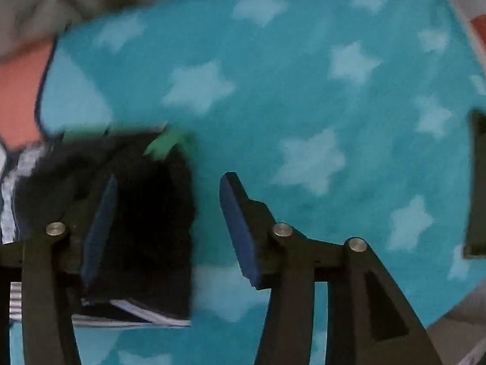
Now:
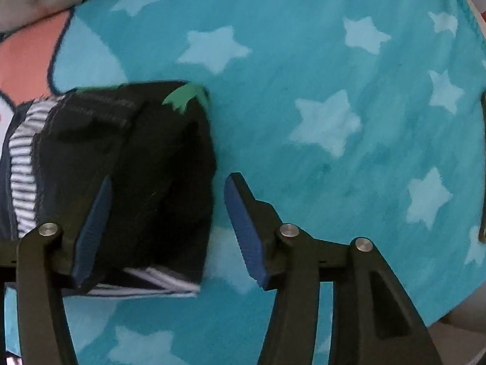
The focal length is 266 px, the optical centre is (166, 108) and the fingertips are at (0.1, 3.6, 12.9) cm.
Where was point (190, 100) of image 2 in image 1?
[173, 147]
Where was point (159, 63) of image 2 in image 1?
[145, 102]
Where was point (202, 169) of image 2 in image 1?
[187, 215]
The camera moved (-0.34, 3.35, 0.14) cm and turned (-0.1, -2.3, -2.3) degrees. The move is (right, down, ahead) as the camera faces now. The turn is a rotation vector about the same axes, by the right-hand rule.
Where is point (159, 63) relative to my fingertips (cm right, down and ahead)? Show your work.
In image 1: (145, 102)
Lens distortion: small
Corrected for the turn = (145, 102) rotated by (0.1, 2.3, 2.3) degrees = (156, 101)
Disparity in y = 101 - 63 = 38 px
Pixels from centre = 101 - 108 = -7 px
Depth = (focal length × move down - pixels from centre × move ahead) / disparity = (266 × 3.35 - (-7) × 0.14) / 38 = (891.1 - (-0.98)) / 38 = 892.08 / 38 = 23.5 cm
Right of the camera = (x - centre x) × depth / focal length = (159 - 166) × 23.5 / 266 = -0.6 cm
Down from the camera = (y - centre y) × depth / focal length = (63 - 108) × 23.5 / 266 = -4.0 cm
From the fingertips = (right, down, depth) - fingertips = (-0.6, -4.0, 23.5) - (0.1, 3.6, 12.9) = (-0.7, -7.6, 10.6) cm
Would closing now pinch that exact spot? no
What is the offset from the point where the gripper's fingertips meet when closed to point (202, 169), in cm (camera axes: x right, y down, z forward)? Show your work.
In image 1: (187, 215)
Lens distortion: too large to triangulate
Depth by eye ≈ 15.3 cm
Right of the camera = (x - centre x) × depth / focal length = (202 - 166) × 15.3 / 266 = 2.1 cm
Down from the camera = (y - centre y) × depth / focal length = (169 - 108) × 15.3 / 266 = 3.5 cm
From the fingertips = (right, down, depth) - fingertips = (2.1, 3.5, 15.3) - (0.1, 3.6, 12.9) = (2.0, -0.1, 2.4) cm
Would closing now pinch that exact spot? no
